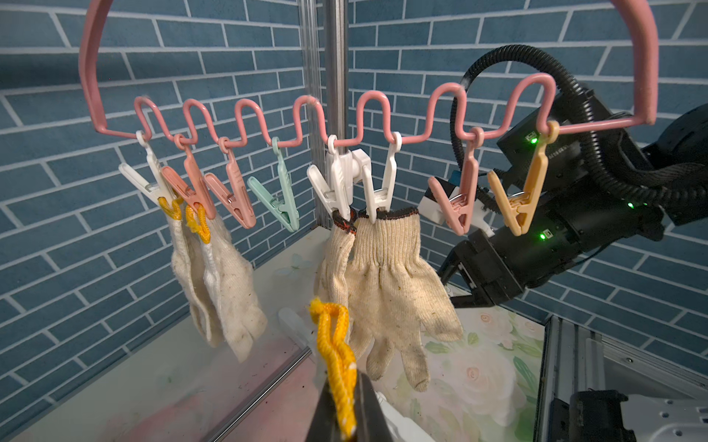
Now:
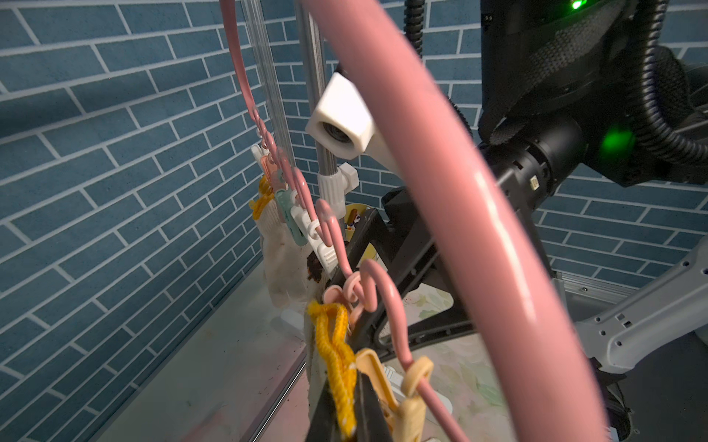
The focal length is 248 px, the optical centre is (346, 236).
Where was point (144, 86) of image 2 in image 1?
[193, 65]
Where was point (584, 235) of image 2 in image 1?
[637, 296]
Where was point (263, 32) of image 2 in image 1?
[315, 37]
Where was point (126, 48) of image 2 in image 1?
[183, 28]
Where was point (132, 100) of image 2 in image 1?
[180, 76]
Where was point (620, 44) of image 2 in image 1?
moved
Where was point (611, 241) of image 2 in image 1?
[670, 309]
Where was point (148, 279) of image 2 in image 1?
[160, 247]
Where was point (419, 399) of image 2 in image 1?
moved
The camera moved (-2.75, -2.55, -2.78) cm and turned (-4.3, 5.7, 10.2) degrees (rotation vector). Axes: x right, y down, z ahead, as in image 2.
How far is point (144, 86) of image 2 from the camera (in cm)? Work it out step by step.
In image 1: (193, 65)
Lens distortion: small, but non-square pixels can throw off triangulation
Depth by eye ~ 45.3 cm
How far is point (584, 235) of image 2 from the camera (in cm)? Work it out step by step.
In image 1: (637, 296)
Lens distortion: small
Corrected for the turn = (637, 296) rotated by (4.3, -5.7, -10.2) degrees = (586, 227)
Parallax in y = 227 - 235 = -8 px, too small to triangulate
Depth by eye ~ 57.1 cm
